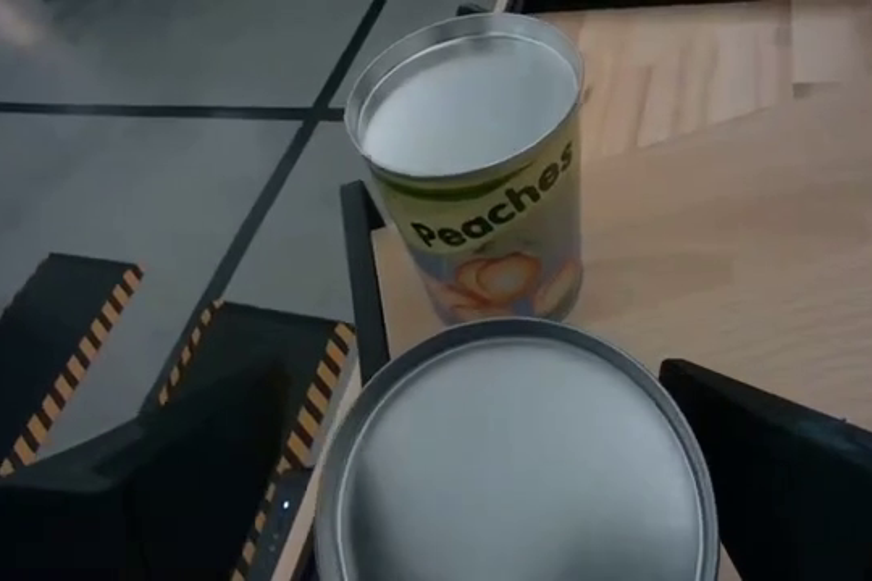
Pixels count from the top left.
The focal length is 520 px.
Input: How far apart are the fingertips and the can at 462,104?
a) 0.053 metres b) 0.078 metres
Output: b) 0.078 metres
